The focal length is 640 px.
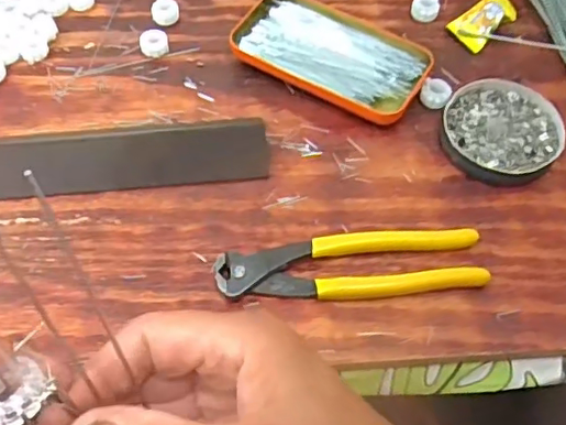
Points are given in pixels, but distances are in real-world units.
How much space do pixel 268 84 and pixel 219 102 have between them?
0.136 ft

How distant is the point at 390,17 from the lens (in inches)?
20.75

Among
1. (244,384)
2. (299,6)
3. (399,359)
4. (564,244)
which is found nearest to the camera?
(244,384)

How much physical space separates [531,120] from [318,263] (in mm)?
193

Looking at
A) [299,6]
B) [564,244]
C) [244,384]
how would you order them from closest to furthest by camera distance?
[244,384]
[564,244]
[299,6]

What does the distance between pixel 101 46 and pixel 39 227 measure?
0.542 feet

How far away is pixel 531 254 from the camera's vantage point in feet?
1.37

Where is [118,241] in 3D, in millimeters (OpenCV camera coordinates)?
(-109, 19, 417)

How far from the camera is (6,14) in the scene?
1.680 ft

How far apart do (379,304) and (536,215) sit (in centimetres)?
12.9

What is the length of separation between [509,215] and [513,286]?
0.05 m

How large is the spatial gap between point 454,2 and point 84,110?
31.4 cm

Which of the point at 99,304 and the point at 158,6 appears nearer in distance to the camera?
the point at 99,304

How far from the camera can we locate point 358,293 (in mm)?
392

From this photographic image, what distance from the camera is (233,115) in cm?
47.4

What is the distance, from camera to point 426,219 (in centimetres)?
43.5

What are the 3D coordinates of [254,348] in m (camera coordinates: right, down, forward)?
(-0.010, 0.047, 0.223)

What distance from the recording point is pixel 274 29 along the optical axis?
50.2 cm

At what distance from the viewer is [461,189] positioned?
17.65 inches

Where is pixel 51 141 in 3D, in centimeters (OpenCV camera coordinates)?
(-15.6, -4.8, 42.5)

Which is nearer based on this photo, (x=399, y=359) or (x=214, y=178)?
(x=399, y=359)

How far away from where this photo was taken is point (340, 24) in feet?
1.65
